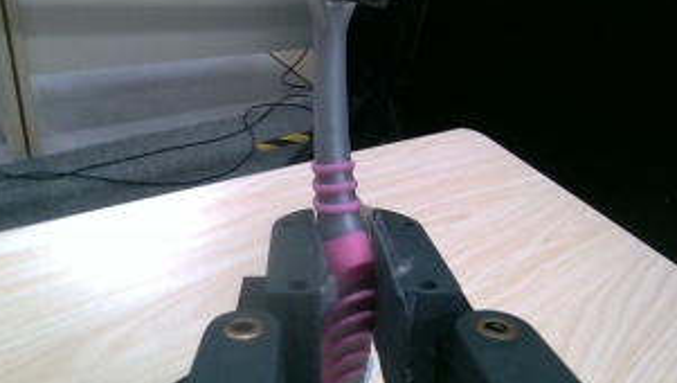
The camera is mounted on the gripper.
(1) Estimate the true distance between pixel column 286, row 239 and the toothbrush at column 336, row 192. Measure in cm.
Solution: 1.4 cm
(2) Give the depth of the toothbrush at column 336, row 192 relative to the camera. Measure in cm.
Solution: 9.8 cm
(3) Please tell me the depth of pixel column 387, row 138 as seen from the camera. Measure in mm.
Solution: 1548 mm
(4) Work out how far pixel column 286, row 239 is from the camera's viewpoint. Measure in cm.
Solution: 9.3 cm
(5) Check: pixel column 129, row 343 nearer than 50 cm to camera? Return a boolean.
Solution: true
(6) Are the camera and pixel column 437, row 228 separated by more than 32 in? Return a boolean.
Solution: false
